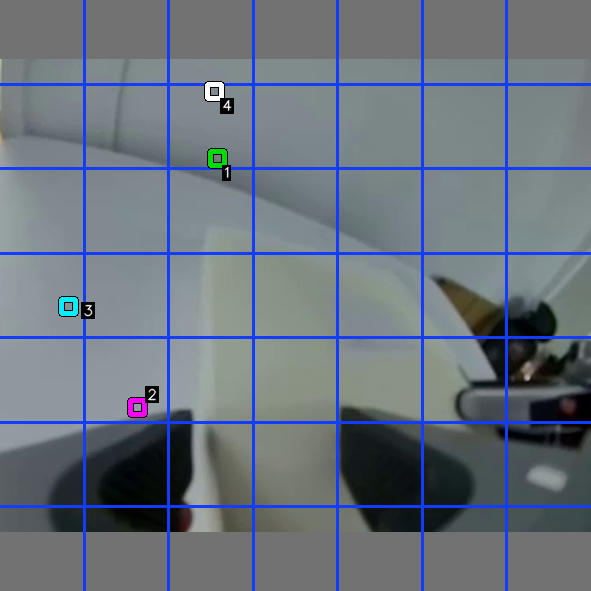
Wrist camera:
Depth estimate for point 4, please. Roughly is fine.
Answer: about 15in
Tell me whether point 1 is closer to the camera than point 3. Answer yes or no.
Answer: no
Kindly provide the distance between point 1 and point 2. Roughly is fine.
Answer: about 21in
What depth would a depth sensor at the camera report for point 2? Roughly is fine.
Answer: about 6in
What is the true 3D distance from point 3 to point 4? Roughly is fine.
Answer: about 20in
